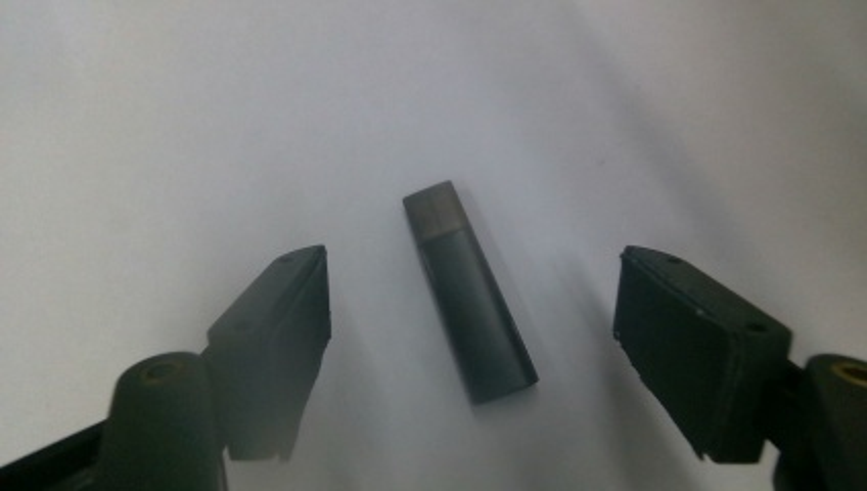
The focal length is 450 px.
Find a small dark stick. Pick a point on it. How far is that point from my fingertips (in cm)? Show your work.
Where the fingertips would meet: at (468, 271), depth ≈ 11.2 cm
Small dark stick: at (467, 287), depth ≈ 12.1 cm
Ahead = object depth − fingertip depth = 12.1 − 11.2 = 0.9 cm
Right of the fingertips ≈ 0.1 cm
Down from the fingertips ≈ 0.5 cm
Straight-line distance = √(ahead² + right² + down²) = √(0.9² + 0.1² + 0.5²) = 1.0 cm
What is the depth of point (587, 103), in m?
0.137
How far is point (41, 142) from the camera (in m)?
0.165
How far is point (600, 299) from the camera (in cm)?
12.2
